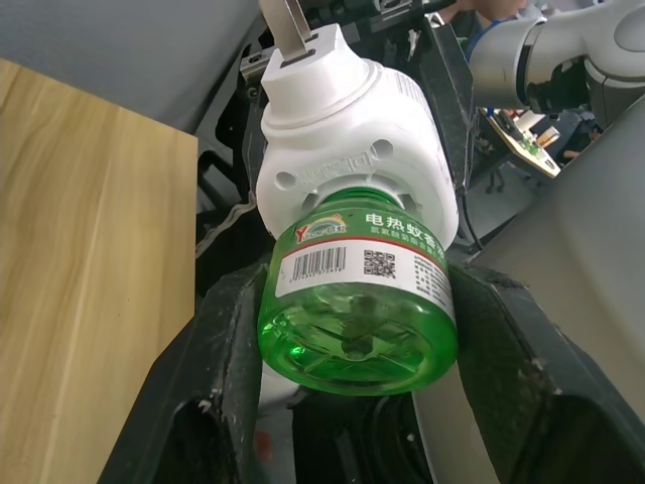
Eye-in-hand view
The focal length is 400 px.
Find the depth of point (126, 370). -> 287 mm
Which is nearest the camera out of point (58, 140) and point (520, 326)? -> point (520, 326)
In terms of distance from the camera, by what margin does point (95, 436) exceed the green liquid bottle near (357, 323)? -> 176 mm
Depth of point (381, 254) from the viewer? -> 77 mm
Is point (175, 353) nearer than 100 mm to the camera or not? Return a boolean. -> true
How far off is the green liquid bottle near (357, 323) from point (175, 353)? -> 32 mm
